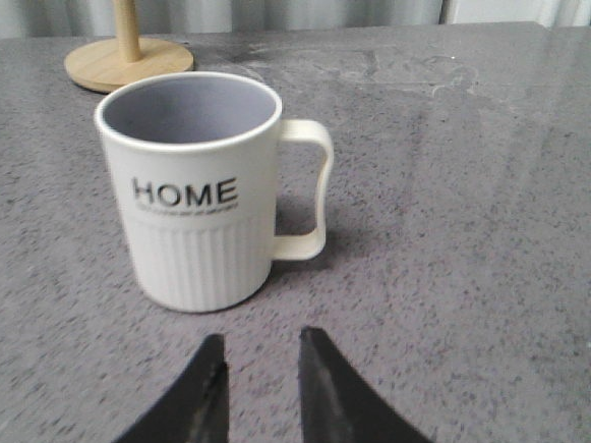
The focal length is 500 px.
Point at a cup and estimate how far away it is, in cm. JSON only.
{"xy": [169, 190], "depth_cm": 20.8}
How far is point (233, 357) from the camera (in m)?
0.24
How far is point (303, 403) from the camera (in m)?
0.11
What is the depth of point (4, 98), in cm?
47.0
